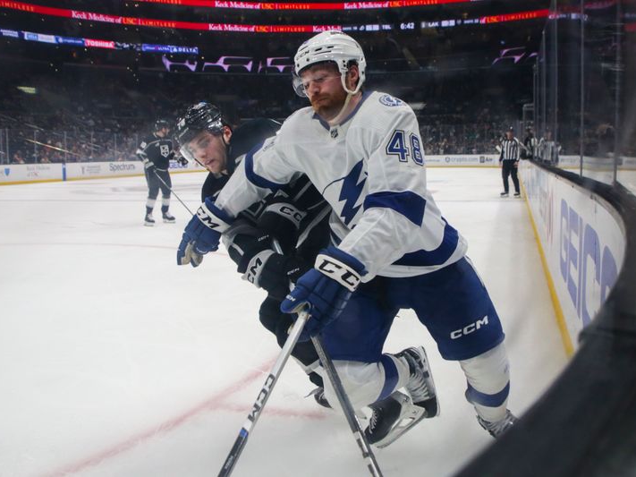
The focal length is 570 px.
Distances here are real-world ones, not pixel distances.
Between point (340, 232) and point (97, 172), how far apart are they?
576 inches

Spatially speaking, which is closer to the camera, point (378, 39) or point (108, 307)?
point (108, 307)

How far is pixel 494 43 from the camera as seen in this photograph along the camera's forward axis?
24529 millimetres

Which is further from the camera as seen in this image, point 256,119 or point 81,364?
point 81,364

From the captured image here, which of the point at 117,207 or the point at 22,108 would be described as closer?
the point at 117,207

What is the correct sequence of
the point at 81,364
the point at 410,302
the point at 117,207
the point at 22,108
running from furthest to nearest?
the point at 22,108 → the point at 117,207 → the point at 81,364 → the point at 410,302

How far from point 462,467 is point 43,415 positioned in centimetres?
197

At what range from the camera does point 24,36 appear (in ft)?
70.9

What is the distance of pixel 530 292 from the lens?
3.39m

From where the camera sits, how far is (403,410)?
5.78ft

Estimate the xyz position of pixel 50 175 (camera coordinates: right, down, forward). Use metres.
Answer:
(-6.38, -1.49, 13.66)

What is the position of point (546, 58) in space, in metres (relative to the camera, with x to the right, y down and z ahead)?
(2.10, -1.65, 5.25)

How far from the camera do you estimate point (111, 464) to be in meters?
1.69

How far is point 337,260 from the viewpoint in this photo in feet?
4.09

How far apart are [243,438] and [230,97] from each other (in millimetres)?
26970

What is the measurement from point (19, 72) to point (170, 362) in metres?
22.7

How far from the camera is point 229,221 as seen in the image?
1819 mm

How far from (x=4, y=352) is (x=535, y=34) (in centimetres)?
2466

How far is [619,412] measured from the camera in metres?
0.47

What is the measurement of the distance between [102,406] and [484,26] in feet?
85.8

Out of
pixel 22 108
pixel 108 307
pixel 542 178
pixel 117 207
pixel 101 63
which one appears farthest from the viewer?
pixel 101 63

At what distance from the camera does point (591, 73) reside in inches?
86.4

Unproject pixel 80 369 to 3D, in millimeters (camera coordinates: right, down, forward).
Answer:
(-1003, 550, 2411)
